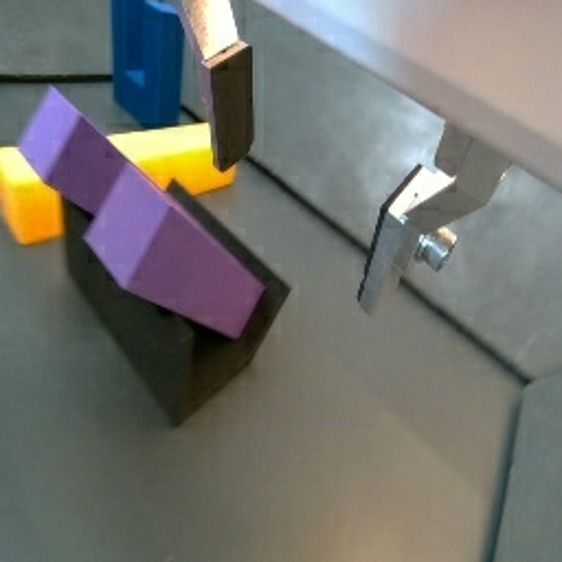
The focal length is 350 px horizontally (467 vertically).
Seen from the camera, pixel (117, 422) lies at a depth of 0.173 m.
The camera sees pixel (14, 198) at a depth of 0.217 m.
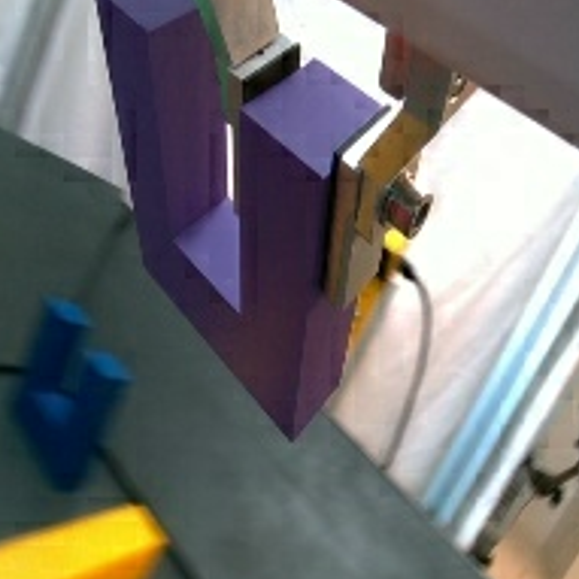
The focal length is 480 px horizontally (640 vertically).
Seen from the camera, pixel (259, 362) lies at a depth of 0.177 m.
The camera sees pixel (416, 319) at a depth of 0.587 m.
